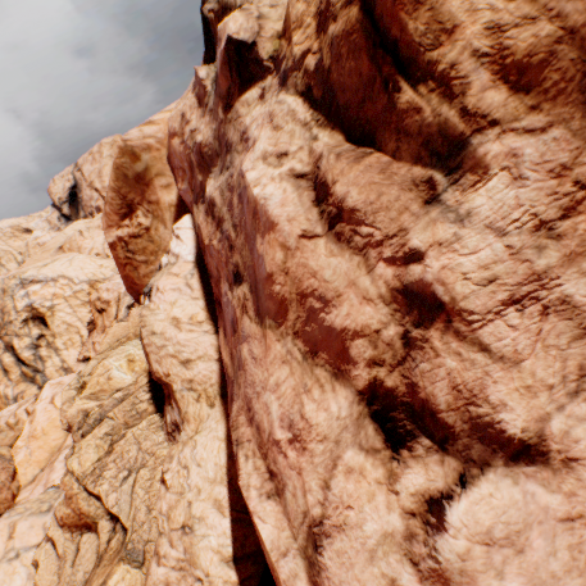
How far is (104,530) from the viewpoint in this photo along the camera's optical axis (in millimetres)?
6110

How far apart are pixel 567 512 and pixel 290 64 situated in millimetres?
3454

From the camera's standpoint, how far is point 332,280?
2.61 m

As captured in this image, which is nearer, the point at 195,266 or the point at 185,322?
the point at 185,322

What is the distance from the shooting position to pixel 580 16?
1659 millimetres

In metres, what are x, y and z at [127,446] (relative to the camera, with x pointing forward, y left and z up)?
(5.99, 2.39, -2.25)

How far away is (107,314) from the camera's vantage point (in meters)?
28.7

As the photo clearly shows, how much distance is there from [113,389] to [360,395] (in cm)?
554

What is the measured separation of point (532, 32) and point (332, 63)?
1.35 m

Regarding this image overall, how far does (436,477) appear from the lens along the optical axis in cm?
201

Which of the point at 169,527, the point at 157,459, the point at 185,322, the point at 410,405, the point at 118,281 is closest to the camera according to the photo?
the point at 410,405

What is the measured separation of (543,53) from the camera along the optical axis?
1794 millimetres

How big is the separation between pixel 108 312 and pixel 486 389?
1179 inches

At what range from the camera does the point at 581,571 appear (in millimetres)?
1557

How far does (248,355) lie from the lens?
3416 millimetres

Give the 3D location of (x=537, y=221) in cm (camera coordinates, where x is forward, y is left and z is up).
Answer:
(174, -107, 31)

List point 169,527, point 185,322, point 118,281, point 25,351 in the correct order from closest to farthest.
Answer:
point 169,527 → point 185,322 → point 118,281 → point 25,351

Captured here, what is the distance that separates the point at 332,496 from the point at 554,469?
1.22 m

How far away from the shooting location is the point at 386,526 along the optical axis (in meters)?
2.07

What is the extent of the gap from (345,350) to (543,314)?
112cm

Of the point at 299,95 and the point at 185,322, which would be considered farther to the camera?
the point at 185,322

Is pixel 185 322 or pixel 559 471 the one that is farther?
pixel 185 322

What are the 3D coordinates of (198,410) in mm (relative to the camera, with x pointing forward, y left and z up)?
(5063, 1159, -1472)
